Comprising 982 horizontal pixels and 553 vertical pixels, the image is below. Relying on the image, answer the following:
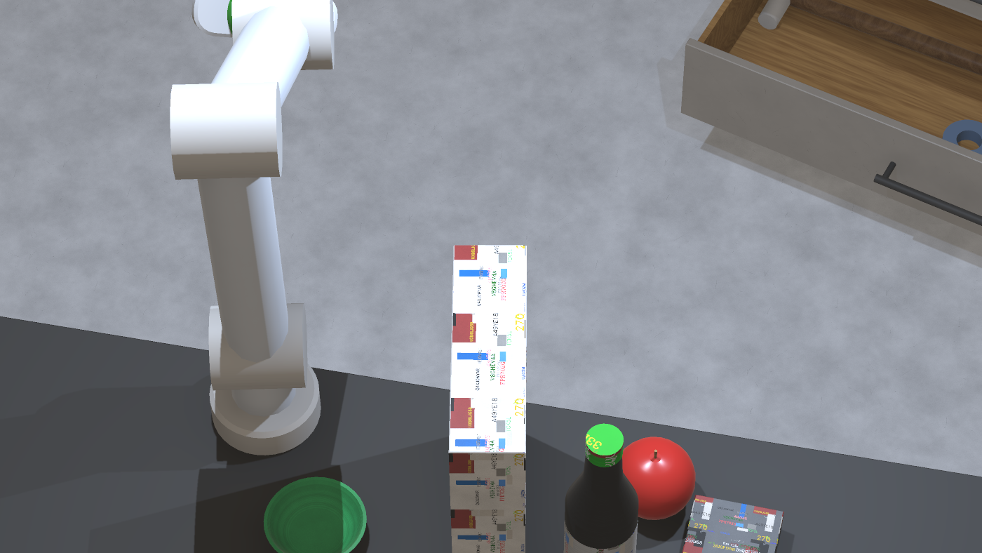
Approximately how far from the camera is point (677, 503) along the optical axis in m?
2.507

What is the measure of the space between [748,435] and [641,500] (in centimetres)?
112.8

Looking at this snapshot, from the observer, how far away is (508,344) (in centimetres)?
231.7

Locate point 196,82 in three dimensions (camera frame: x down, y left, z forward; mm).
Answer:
(-261, 395, 3957)

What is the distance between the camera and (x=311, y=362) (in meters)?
3.683

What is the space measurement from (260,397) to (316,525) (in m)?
0.120

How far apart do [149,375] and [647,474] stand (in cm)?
46.7

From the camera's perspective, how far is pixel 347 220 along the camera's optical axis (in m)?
3.817

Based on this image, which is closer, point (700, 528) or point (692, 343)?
point (700, 528)

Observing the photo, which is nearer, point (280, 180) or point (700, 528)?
point (700, 528)

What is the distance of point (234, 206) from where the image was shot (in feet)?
7.501

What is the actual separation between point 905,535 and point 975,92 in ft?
4.316

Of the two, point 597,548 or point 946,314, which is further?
point 946,314

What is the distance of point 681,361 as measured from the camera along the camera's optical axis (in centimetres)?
368.0

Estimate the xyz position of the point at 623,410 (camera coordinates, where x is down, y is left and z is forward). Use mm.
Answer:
(166, -163, 3636)

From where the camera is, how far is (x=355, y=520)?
8.307 feet

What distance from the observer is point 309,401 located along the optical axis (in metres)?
2.579
